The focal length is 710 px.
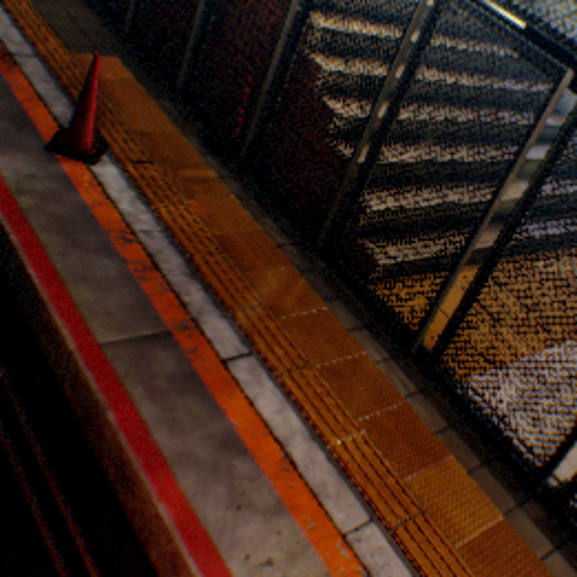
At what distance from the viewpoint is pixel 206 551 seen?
12.3 feet

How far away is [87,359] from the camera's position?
4.49 metres

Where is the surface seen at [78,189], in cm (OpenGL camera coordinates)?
(-157, 80, -576)

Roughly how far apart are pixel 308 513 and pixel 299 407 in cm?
76

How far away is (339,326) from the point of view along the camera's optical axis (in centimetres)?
543

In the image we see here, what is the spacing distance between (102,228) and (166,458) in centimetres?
206

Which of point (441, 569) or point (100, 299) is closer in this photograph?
point (441, 569)

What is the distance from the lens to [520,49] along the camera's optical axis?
4133 mm

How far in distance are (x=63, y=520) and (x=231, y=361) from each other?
51.7 inches

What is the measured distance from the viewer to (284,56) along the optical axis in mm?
5902

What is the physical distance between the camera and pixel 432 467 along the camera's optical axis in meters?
4.60

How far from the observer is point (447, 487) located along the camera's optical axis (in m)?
4.51

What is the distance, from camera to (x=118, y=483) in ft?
13.9

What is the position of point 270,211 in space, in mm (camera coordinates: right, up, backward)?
(-124, 715, -6387)

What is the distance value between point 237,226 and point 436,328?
73.1 inches

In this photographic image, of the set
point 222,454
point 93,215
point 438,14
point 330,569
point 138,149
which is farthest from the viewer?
point 138,149

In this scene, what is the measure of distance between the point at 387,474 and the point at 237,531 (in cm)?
104

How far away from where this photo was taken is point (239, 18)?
6380mm

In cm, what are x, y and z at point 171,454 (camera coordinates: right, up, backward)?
(-61, -89, -414)

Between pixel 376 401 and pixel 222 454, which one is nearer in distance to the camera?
pixel 222 454

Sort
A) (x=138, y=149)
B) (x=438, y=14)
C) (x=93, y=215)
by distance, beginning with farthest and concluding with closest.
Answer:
(x=138, y=149)
(x=93, y=215)
(x=438, y=14)

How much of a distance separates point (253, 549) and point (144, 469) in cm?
72

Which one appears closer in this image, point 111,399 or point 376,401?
point 111,399
